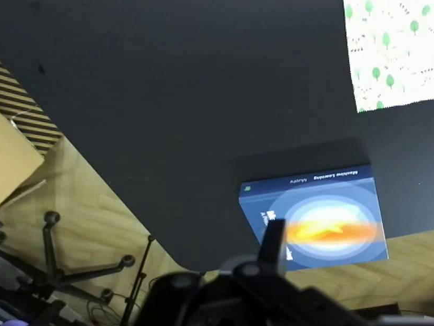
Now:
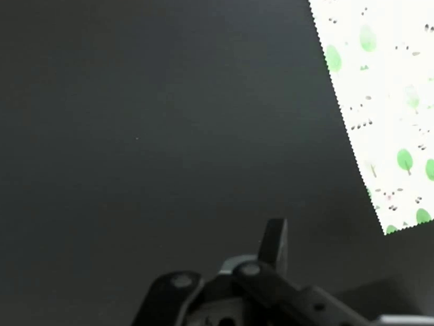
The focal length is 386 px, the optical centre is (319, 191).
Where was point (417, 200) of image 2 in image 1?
[378, 95]
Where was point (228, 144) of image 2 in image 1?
[280, 48]
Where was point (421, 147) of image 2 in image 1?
[385, 67]
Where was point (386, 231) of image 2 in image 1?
[358, 111]
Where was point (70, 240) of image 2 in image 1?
[171, 90]
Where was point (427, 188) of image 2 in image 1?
[385, 89]
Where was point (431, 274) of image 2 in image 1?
[378, 138]
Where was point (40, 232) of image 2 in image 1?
[153, 83]
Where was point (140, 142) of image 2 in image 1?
[228, 38]
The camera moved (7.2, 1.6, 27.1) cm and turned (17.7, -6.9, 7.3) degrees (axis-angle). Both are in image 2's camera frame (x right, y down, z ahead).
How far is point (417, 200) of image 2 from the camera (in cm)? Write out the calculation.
Match in image 1: (378, 95)
Lens distortion: small
With the camera's turn undone = (378, 95) rotated by (-17.7, 6.9, -7.3) degrees = (419, 206)
Shift in y = 206 − 200 = 6 px, too small to triangulate
Depth by eye ≈ 31.7 cm
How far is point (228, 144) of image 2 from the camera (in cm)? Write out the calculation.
Match in image 1: (280, 48)
Lens distortion: small
With the camera's turn undone = (280, 48) rotated by (-17.7, 6.9, -7.3) degrees = (318, 176)
Shift in x = 318 − 228 = 90 px
Pixels from centre = 318 − 319 = -1 px
Depth = (focal length × move right − pixels from centre × move ahead) ÷ shift = (386 × 7.2 − (-1) × 27.1) ÷ 90 = (2779.2 − (-27.1)) ÷ 90 = 2806.3 ÷ 90 = 31.2 cm
